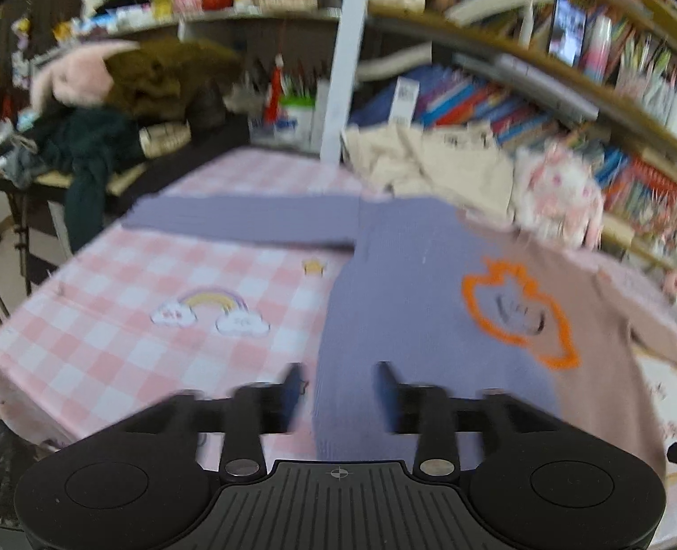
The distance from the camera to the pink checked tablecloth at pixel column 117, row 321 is 23.0 centimetres.
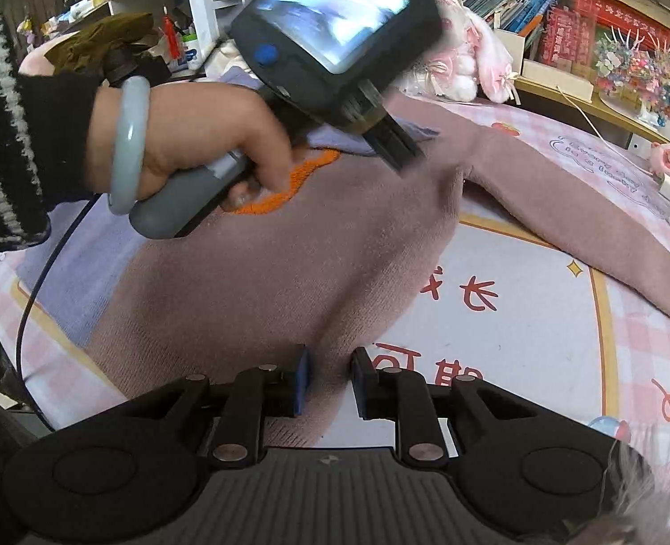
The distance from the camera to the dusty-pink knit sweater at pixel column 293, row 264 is 19.8 centimetres.
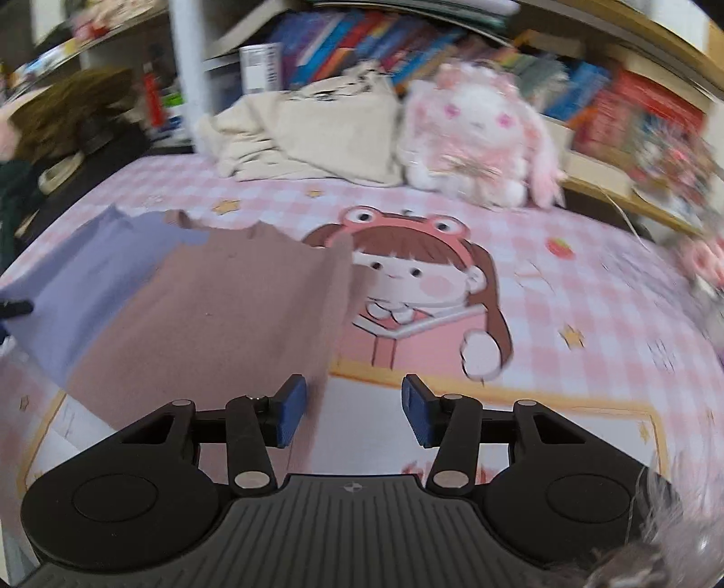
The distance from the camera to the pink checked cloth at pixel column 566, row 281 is 28.8 centimetres.
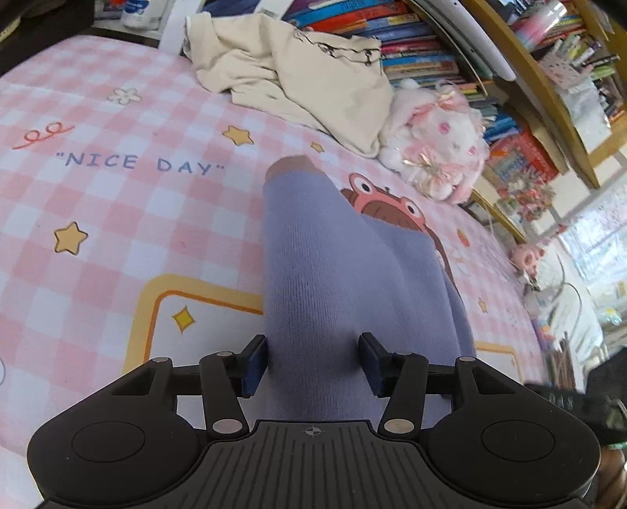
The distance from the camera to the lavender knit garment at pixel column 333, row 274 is 14.8 centimetres.
